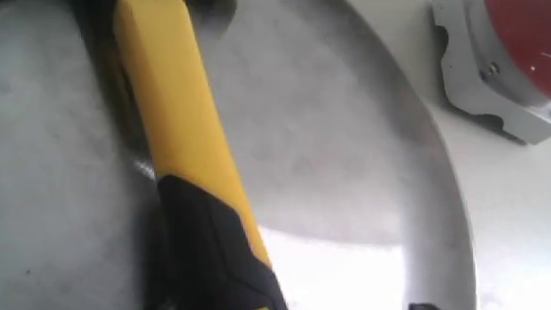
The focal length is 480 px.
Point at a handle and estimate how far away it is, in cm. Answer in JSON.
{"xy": [188, 142], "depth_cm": 14.4}
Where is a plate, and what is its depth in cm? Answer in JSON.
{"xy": [360, 183], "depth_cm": 20.9}
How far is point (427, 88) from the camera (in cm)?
26.1
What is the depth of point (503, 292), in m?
0.24
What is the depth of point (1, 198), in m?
0.14
